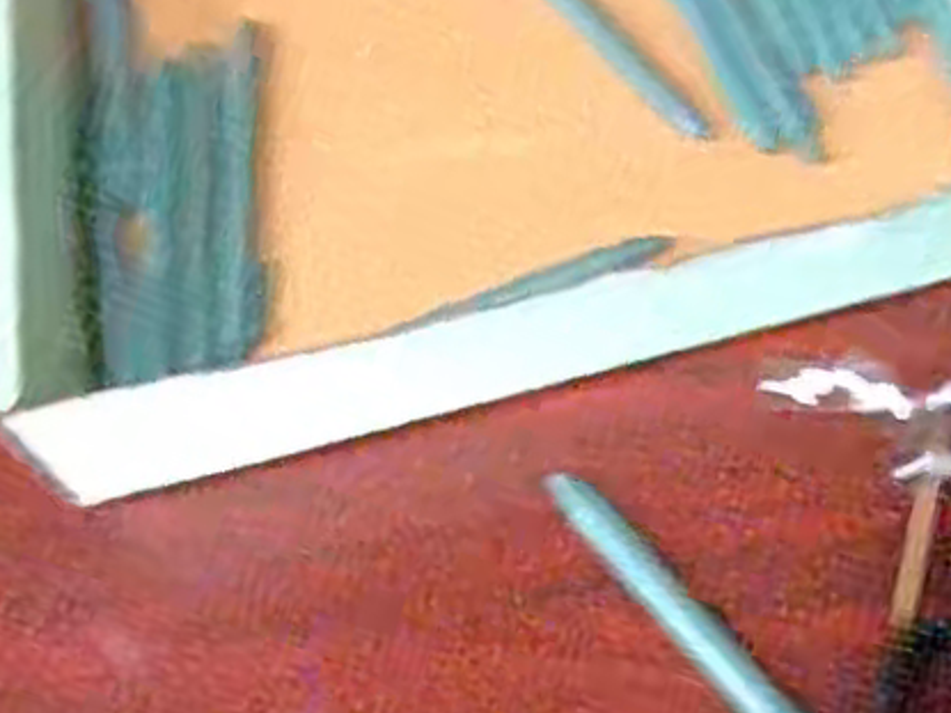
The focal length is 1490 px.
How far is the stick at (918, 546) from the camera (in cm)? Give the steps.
Edges: (929, 482), (900, 630)
Physical size: about 4.0 cm
Size in pixels = sqrt((929 - 900)^2 + (630 - 482)^2) = 151 px
Depth = focal length * physical size / size in pixels = 1490 * 4.0 / 151 = 39.5 cm
